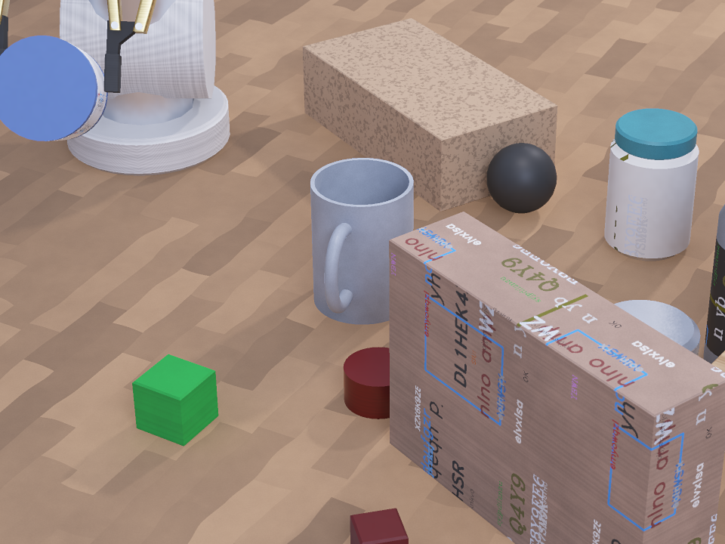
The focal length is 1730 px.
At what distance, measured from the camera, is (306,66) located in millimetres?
1536

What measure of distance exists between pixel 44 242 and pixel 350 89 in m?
0.296

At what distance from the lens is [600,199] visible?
1422 millimetres

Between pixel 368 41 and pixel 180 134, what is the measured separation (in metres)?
0.200

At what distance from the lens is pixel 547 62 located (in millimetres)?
1655

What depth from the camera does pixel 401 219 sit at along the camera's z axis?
123.4cm

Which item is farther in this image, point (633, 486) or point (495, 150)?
point (495, 150)

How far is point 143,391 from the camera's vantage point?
1.136 metres

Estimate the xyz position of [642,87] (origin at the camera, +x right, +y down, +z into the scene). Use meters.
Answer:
(0.260, -0.172, 1.605)

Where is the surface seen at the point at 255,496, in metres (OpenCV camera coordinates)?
(-0.068, 0.142, 1.096)

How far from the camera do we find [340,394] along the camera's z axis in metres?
1.190

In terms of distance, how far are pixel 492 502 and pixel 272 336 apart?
0.852 ft

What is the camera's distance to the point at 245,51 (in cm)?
168.6

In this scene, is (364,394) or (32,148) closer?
(364,394)

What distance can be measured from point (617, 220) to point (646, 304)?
27.9 centimetres

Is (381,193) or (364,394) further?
(381,193)

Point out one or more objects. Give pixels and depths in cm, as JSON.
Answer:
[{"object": "cap", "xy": [368, 382], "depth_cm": 115.5}, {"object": "jar", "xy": [652, 184], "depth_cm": 129.6}]

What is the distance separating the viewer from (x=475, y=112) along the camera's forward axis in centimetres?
141.3
